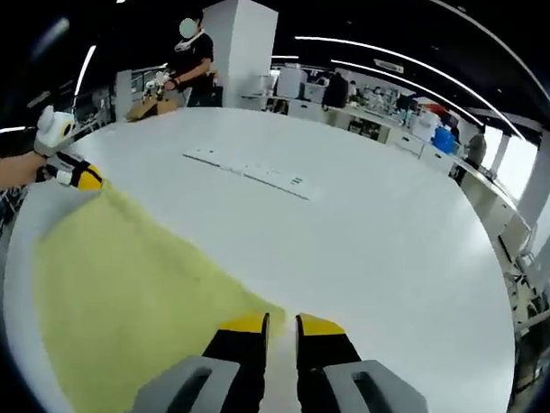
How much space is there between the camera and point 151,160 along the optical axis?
0.345 metres

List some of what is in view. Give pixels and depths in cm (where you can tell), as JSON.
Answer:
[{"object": "person", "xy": [192, 62]}, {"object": "cloth", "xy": [136, 297], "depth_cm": 11.5}]

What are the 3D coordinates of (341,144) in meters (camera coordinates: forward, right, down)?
(0.518, 0.192, -0.185)

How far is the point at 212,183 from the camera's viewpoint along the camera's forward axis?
10.80 inches

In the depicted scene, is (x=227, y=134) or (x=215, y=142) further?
(x=227, y=134)

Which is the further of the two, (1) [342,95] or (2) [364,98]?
(2) [364,98]

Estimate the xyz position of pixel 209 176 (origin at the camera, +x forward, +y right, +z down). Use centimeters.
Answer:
(29.2, -10.5, -5.0)

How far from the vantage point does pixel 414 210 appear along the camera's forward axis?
0.275 metres

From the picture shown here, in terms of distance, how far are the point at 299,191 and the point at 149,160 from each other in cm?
33.0

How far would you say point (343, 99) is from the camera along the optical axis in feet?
5.787

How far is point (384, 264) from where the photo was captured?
174 millimetres

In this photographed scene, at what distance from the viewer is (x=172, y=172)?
0.981 feet

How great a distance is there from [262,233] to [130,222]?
6.57 inches

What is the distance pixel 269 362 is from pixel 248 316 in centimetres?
4.4

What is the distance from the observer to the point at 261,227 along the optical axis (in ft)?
0.677

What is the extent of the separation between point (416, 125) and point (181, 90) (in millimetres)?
2173

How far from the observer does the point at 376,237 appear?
20.9 cm

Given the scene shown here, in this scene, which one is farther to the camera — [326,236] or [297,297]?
[326,236]
